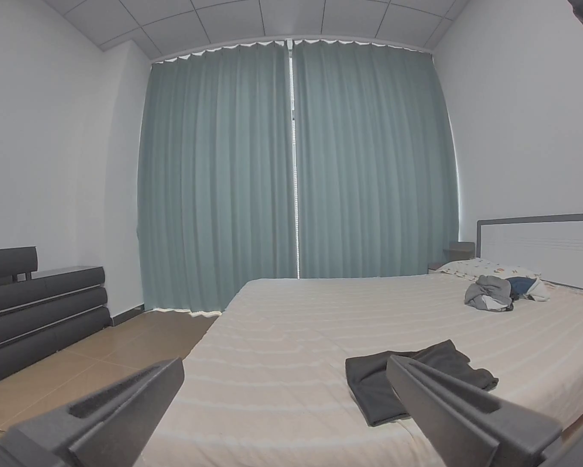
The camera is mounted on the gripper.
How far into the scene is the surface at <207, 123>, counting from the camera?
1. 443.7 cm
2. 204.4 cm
2
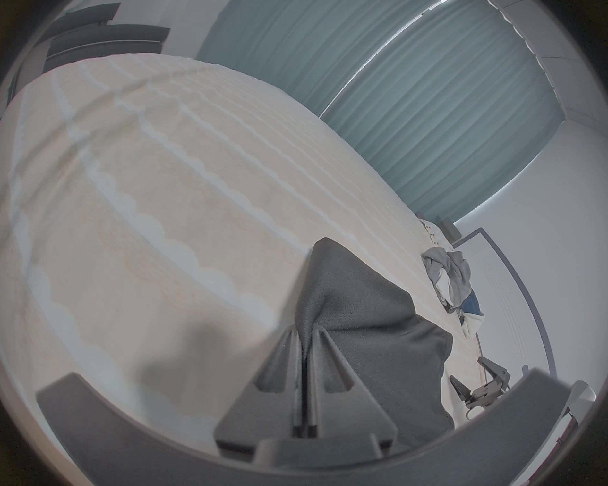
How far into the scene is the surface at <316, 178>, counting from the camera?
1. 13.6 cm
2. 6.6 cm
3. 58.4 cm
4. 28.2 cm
4
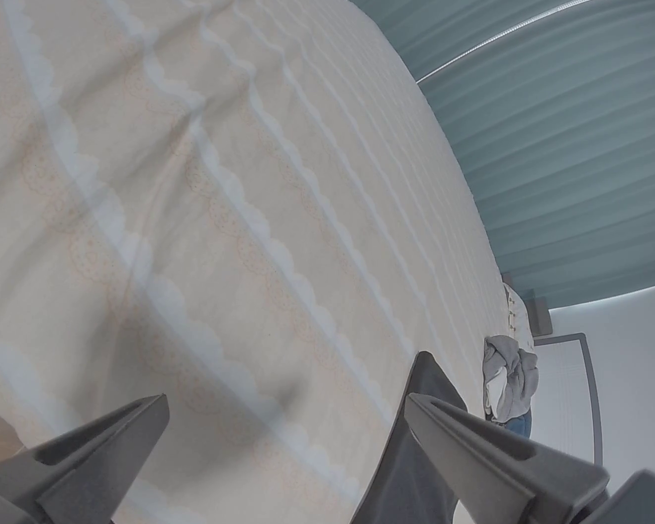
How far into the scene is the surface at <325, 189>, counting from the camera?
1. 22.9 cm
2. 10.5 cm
1
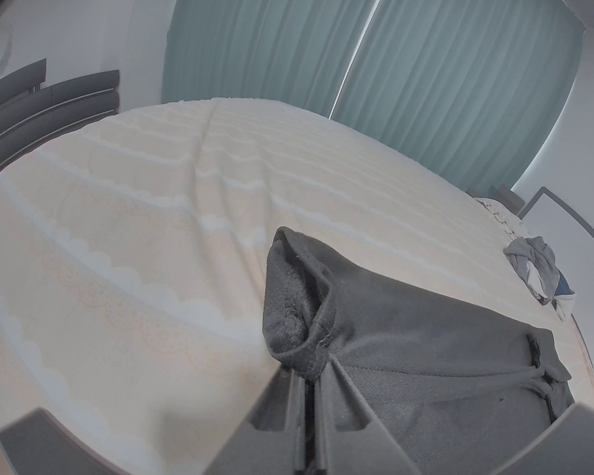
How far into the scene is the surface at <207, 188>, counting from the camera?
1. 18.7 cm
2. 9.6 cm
1
